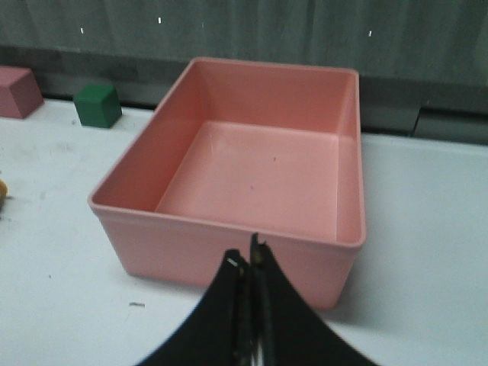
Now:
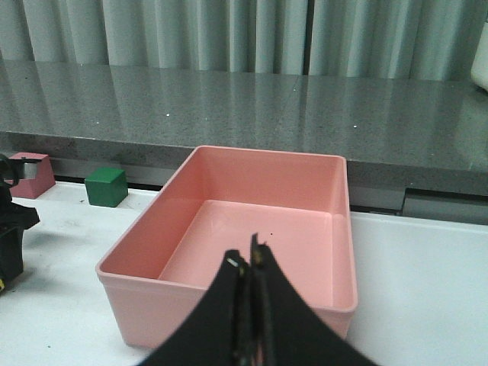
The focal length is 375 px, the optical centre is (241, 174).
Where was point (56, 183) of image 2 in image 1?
[44, 101]
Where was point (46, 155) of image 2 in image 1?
[29, 70]
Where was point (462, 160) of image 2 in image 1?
[486, 74]
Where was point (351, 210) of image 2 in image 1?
[362, 131]
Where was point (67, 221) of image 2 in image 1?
[59, 143]
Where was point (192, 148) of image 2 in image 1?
[187, 61]
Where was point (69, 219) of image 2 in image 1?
[61, 141]
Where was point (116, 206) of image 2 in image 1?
[110, 127]
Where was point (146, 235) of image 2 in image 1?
[141, 163]
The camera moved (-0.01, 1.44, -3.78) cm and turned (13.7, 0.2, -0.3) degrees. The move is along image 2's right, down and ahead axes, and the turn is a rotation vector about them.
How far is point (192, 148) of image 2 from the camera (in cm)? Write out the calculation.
Same point in image 1: (187, 61)
Lens distortion: small
Corrected for the turn = (187, 61) rotated by (-13.7, -0.2, 0.3) degrees = (188, 154)
Parallax in y = 154 - 148 = 6 px, too small to triangulate
Depth ≈ 63.2 cm
